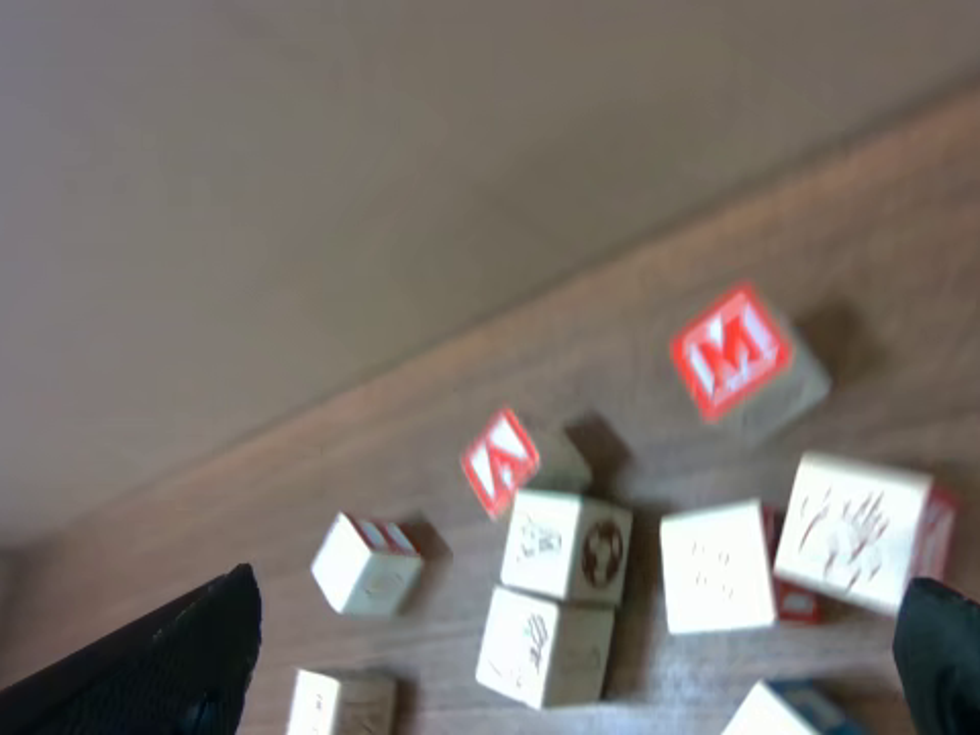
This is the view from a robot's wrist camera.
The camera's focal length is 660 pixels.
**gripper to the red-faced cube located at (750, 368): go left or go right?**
Right

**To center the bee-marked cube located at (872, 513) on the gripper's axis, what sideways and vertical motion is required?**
6.8 cm to the right / 2.4 cm down

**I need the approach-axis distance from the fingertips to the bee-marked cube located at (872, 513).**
Approximately 5.4 cm

